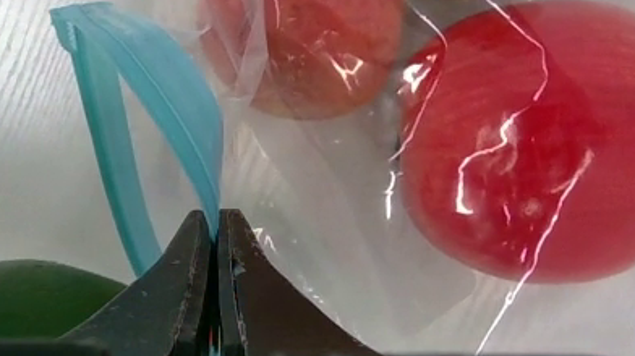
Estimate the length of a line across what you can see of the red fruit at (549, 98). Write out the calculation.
True size ≈ 7.7 cm
Edges: (549, 0), (549, 280)
Size in the image = 280 - 0 = 280 px
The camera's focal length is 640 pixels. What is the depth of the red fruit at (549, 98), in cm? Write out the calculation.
Distance = focal length · true size / size in the image = 640 · 7.7 / 280 = 17.6 cm
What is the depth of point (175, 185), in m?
0.247
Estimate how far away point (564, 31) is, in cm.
16.6
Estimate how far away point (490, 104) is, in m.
0.169
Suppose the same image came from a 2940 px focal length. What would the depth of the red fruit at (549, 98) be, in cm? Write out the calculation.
Distance = focal length · true size / size in the image = 2940 · 7.7 / 280 = 80.8 cm
